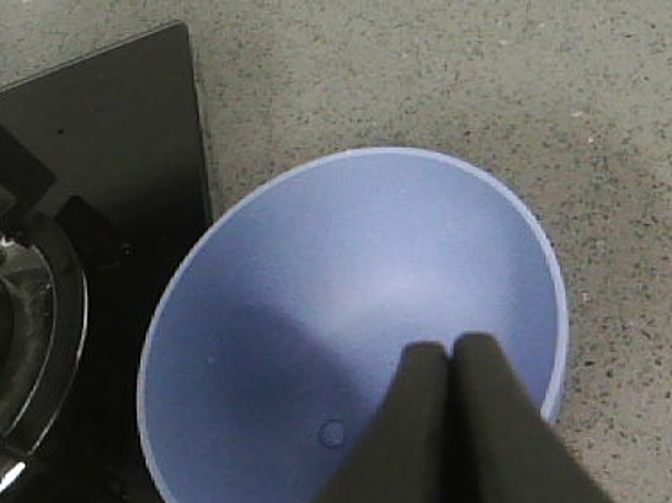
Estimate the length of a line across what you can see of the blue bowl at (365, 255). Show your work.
True size ≈ 14.9 cm
Opposite edges: (140, 431), (545, 234)
Apparent size = √((545 − 140)² + (431 − 234)²) = 450 px
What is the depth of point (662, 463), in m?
0.314
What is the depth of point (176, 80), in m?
0.484
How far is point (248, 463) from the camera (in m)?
0.315
